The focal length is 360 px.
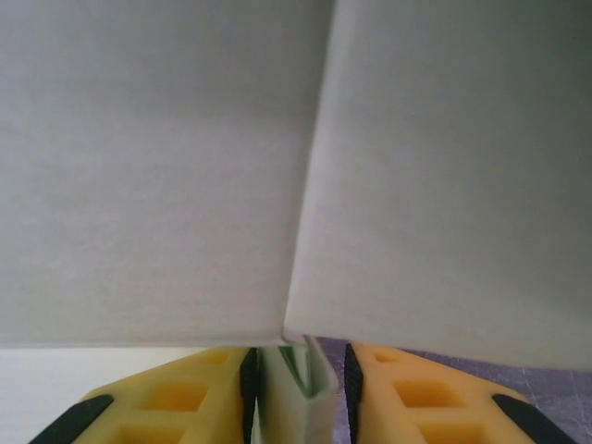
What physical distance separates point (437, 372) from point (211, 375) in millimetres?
44

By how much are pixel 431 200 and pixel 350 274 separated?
0.019 metres

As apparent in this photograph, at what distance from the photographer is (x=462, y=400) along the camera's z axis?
6.1 centimetres

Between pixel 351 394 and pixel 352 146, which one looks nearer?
pixel 352 146

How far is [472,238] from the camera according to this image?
61 millimetres

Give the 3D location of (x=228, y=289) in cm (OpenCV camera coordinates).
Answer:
(-1.3, 1.3, 6.5)

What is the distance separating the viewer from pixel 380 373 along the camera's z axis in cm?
7.0

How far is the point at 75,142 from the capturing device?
52mm

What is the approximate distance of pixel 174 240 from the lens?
0.059m

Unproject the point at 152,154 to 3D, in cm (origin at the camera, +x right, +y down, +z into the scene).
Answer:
(-2.1, -0.9, 5.2)

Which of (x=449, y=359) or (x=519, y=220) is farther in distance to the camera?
(x=449, y=359)

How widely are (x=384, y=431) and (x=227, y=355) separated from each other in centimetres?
3.8

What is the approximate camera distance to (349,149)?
2.09 inches

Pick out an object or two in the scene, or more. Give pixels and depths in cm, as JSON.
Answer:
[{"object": "box", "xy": [157, 166], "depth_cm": 5.3}]

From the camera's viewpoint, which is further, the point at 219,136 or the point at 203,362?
the point at 203,362

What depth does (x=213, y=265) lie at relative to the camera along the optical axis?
0.062 m

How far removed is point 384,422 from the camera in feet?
0.184

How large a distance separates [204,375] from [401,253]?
4.4 cm
